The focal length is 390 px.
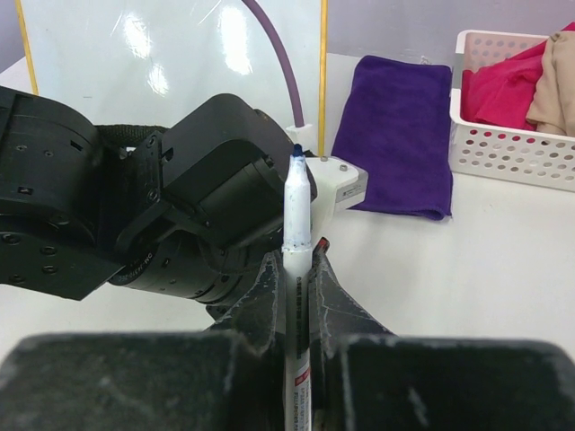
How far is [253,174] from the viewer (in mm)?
176

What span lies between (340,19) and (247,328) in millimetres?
660

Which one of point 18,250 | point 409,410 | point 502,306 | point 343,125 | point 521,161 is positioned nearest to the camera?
point 409,410

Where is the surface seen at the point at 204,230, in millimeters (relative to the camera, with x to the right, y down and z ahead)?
(-40, 7, 191)

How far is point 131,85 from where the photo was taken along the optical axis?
443 mm

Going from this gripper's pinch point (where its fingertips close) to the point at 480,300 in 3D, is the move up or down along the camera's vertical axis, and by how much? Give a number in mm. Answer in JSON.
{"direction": "down", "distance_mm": 67}

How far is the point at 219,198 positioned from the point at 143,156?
0.047 metres

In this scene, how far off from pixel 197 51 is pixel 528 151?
1.238 ft

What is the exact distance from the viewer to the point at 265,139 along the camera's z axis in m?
0.180

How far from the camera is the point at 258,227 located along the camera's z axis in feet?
0.646

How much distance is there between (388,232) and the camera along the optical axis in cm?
43.5

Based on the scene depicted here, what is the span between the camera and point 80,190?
0.551ft

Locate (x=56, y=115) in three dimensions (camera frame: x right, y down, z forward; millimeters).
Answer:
(-105, -46, 181)

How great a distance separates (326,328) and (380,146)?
1.476 ft

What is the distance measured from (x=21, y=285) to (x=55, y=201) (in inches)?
1.92

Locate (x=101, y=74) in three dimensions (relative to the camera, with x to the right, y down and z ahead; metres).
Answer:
(-0.209, -0.160, 0.445)

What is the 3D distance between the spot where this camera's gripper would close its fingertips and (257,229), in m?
0.054

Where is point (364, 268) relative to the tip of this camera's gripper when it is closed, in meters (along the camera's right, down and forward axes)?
(0.077, 0.039, 0.261)

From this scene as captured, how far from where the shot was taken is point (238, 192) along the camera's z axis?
0.595 feet

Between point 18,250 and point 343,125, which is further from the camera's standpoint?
point 343,125

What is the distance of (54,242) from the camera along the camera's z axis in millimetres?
157

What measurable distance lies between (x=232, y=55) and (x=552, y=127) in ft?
1.179

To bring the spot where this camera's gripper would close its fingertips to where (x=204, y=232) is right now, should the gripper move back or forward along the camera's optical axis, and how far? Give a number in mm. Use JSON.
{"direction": "forward", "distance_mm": 43}

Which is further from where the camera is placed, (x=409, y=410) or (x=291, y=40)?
(x=291, y=40)

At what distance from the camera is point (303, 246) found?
122 mm

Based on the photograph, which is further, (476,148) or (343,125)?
(343,125)

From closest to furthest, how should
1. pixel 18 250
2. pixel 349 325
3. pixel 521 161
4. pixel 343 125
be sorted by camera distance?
1. pixel 349 325
2. pixel 18 250
3. pixel 521 161
4. pixel 343 125
